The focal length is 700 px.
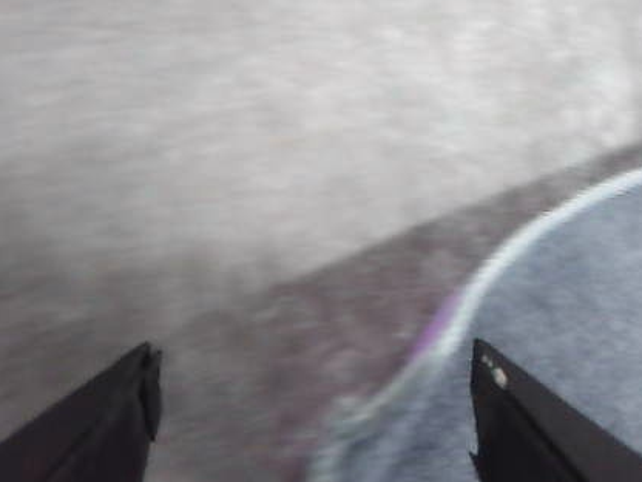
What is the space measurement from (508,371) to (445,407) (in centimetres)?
6.4

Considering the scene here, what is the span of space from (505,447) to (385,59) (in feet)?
0.358

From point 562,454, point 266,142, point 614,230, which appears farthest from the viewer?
point 614,230

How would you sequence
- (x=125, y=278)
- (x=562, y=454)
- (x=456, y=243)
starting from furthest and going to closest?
(x=456, y=243) > (x=125, y=278) > (x=562, y=454)

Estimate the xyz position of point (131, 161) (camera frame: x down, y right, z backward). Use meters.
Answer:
(-0.016, -0.038, -0.140)

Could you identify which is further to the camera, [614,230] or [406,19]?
[614,230]

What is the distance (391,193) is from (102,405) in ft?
0.317

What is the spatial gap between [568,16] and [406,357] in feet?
0.442

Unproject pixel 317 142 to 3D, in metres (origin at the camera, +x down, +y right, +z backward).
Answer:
(-0.023, -0.001, -0.166)

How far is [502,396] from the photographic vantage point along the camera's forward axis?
0.351 feet

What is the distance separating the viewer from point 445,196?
0.187 meters

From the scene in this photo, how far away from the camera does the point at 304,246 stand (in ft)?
0.524

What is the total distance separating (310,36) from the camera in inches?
6.68

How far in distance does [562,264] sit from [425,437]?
7.2 cm

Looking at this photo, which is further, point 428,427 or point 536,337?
point 536,337

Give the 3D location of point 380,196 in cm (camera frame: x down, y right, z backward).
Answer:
(-1.1, 1.5, -17.4)

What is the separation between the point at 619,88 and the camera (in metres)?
0.241

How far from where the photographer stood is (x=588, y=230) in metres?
0.218

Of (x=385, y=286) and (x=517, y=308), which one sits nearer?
(x=385, y=286)

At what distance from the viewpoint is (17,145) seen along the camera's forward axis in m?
0.128

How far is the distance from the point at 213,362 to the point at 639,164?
17.0 cm

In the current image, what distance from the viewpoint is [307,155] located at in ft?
0.538

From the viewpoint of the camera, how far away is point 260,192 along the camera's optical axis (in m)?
0.155
